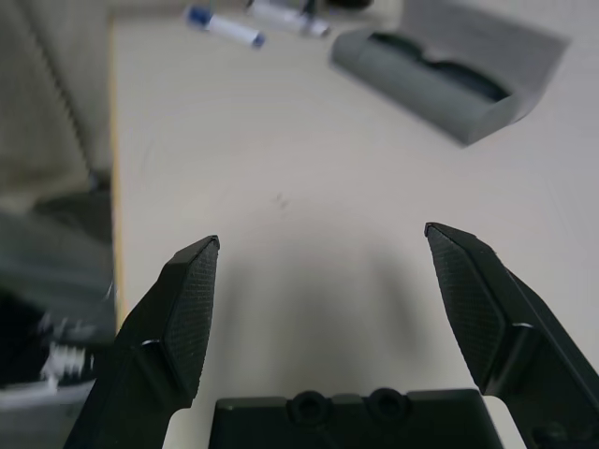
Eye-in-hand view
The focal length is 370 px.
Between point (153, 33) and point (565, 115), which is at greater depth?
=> point (153, 33)
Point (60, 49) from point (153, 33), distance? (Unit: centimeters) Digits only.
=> 65.5
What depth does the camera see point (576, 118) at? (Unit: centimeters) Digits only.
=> 28.0
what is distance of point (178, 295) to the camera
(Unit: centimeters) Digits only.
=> 9.2
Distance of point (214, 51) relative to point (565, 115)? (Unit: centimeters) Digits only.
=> 29.4
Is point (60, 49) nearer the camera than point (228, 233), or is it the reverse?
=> point (228, 233)
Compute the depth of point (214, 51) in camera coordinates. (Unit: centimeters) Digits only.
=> 33.1
